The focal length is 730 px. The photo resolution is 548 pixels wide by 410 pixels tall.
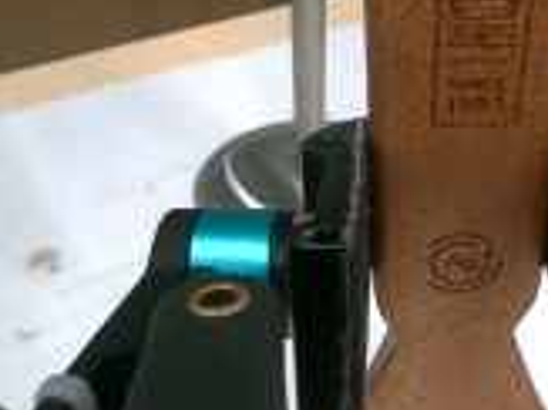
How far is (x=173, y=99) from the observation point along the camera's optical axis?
1.908ft

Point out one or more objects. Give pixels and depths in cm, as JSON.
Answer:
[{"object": "spatula", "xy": [482, 89], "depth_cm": 8.3}]

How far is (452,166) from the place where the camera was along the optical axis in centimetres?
8.9

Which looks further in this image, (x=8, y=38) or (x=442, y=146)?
(x=8, y=38)

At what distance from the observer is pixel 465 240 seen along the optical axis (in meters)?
0.09

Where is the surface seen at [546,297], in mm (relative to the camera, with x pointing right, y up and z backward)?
(151, -52, -393)

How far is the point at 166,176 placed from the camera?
50.0 centimetres

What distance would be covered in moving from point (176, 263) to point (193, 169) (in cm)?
42.6

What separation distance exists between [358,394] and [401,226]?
0.080ft

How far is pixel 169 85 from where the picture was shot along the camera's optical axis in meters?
0.60

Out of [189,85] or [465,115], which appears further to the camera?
[189,85]

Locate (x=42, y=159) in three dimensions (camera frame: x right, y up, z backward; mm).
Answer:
(-154, 32, -523)

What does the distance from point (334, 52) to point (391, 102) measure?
1.850ft

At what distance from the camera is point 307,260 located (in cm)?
7.2

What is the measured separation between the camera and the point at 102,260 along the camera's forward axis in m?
0.44

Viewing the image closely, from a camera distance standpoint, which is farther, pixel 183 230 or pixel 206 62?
pixel 206 62

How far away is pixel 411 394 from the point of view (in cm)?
10.1

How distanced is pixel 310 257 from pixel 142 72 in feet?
1.94
